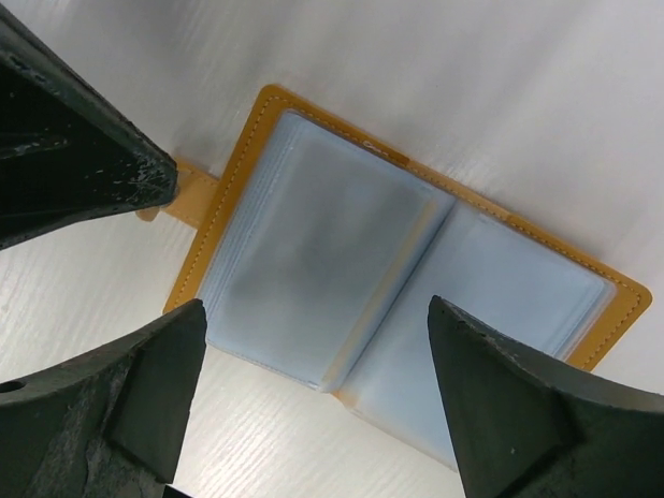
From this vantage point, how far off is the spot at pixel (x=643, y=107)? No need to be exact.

It's about 6 in away.

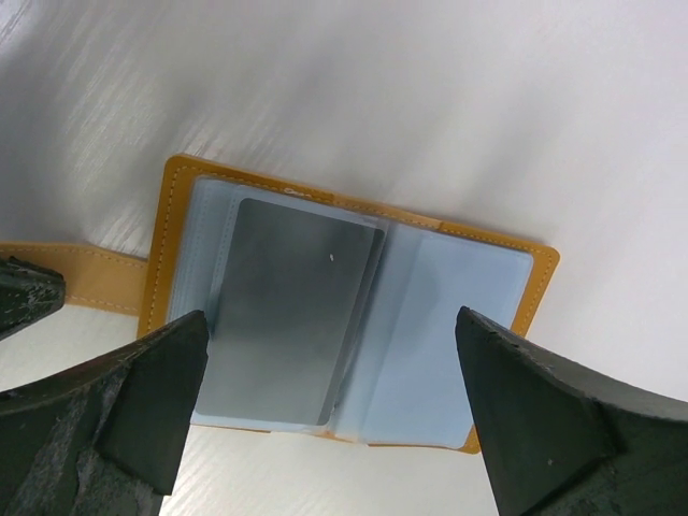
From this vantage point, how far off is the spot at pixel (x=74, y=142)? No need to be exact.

It's about 5 in away.

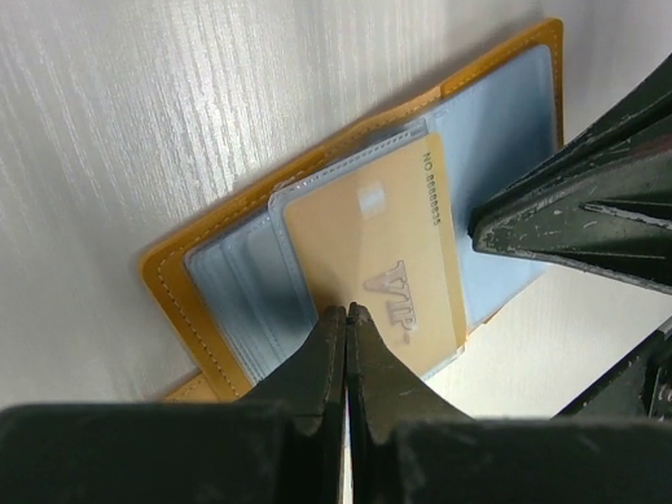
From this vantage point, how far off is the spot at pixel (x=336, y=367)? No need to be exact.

It's about 4 in away.

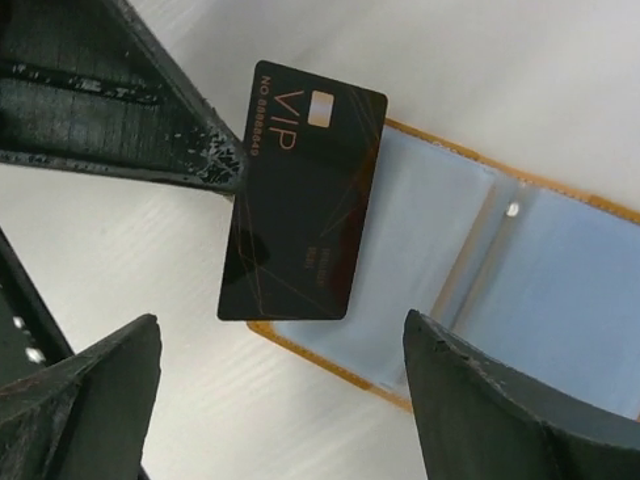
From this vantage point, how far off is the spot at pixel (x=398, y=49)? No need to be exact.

It's about 9 in away.

